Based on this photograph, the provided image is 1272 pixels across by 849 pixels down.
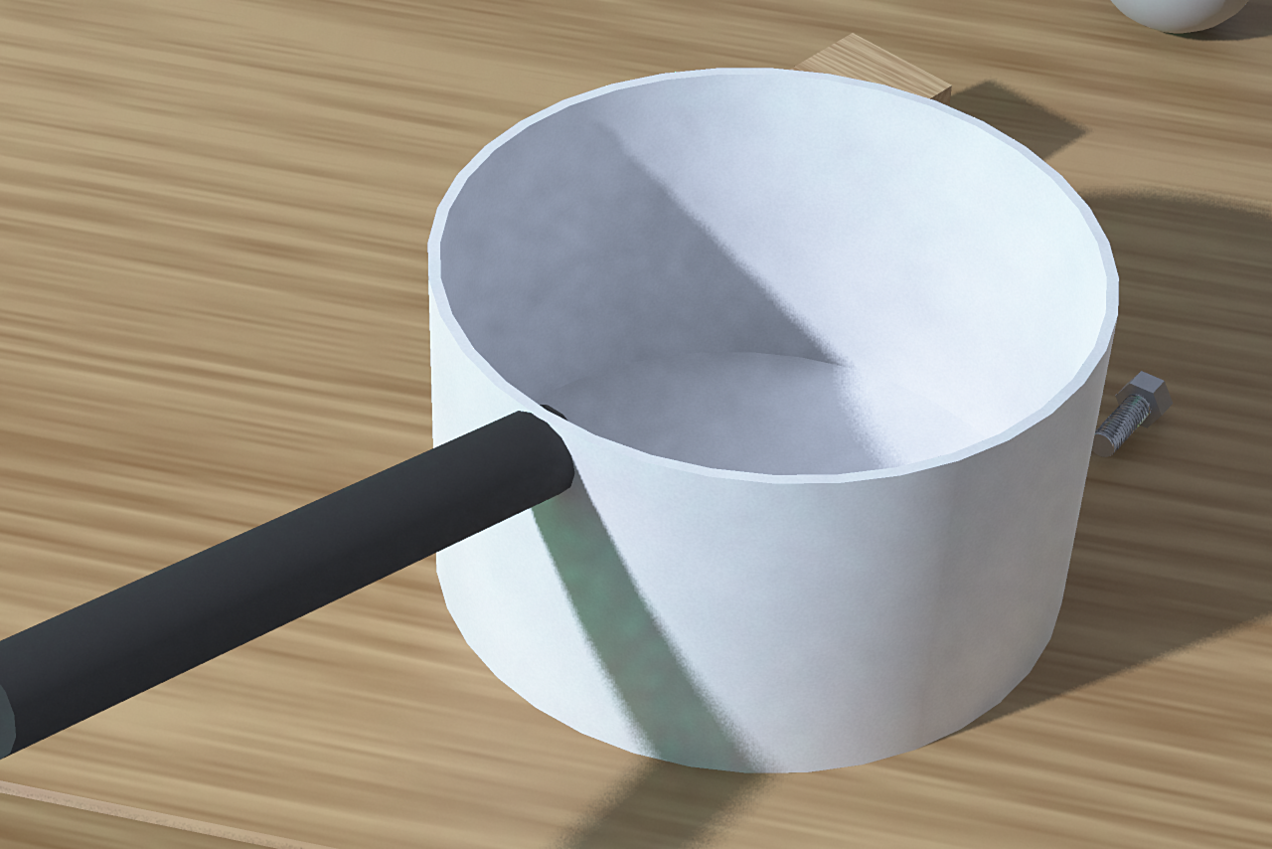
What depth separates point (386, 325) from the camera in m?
1.005

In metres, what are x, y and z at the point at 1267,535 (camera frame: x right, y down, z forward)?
(0.168, 0.030, 0.951)

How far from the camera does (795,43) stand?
112.6 centimetres

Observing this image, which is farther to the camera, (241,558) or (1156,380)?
(1156,380)

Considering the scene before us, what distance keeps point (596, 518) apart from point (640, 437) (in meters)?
0.133

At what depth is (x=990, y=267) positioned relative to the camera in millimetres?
944

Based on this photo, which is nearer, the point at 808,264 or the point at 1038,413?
the point at 1038,413

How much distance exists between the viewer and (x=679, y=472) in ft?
2.671

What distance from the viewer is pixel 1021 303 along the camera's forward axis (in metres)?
0.938

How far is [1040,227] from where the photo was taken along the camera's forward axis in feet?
3.017

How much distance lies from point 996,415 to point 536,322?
12.7 centimetres

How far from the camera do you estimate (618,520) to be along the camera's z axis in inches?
32.71

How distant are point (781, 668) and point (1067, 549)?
0.091 meters

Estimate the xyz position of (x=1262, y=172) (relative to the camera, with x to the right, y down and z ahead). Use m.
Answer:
(0.190, -0.076, 1.082)

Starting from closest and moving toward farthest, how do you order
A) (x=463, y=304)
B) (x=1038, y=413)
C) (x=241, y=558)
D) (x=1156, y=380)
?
(x=241, y=558) < (x=1038, y=413) < (x=463, y=304) < (x=1156, y=380)

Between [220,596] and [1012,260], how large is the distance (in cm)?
27.5

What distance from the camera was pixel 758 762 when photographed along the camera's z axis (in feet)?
2.858
